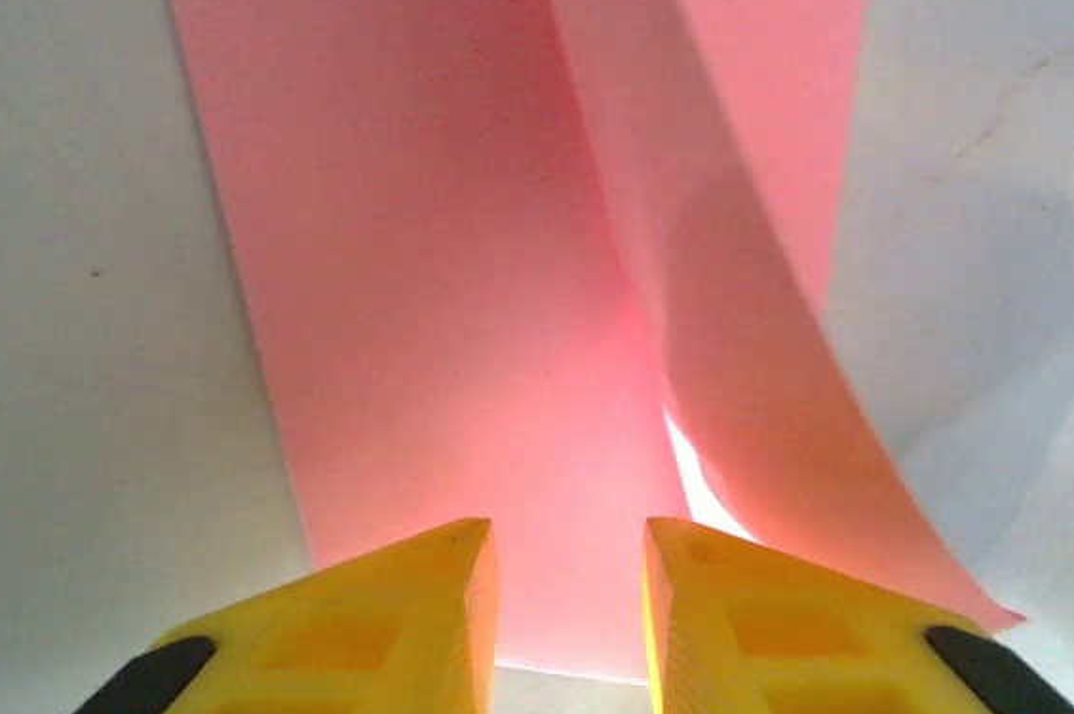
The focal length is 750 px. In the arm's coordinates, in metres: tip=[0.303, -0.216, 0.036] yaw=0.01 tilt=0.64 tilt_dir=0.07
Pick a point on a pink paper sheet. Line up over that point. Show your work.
Pink paper sheet: pixel (468, 356)
Where the gripper would land: (488, 478)
Error right in the image ≈ -0.002 m
Error up in the image ≈ 0.021 m
Image right, in the arm's axes = (cos(yaw), sin(yaw)) = (cos(0.01), sin(0.01)) = (1.000, 0.010)
Image up, in the arm's axes = (-sin(yaw), cos(yaw)) = (-0.010, 1.000)
Move = error right × image right + error up × image up = -0.002 × (1.000, 0.010) + 0.021 × (-0.010, 1.000) = (-0.002, 0.021) m
Target = tip + move = (0.303, -0.216) + (-0.002, 0.021) = (0.301, -0.195) m
Distance to move = √((-0.002)² + 0.021²) = 0.021 m
Lined up to begin with (within 0.02 m)? 0.021 ≥ 0.02, so no
